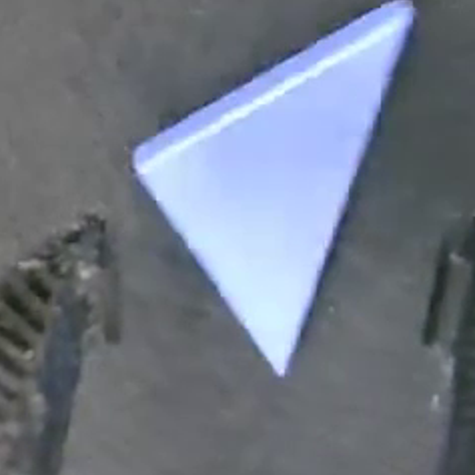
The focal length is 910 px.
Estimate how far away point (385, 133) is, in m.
0.149
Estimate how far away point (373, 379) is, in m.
0.167
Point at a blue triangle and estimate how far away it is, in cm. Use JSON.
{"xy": [281, 167], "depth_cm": 14.7}
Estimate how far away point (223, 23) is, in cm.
14.1
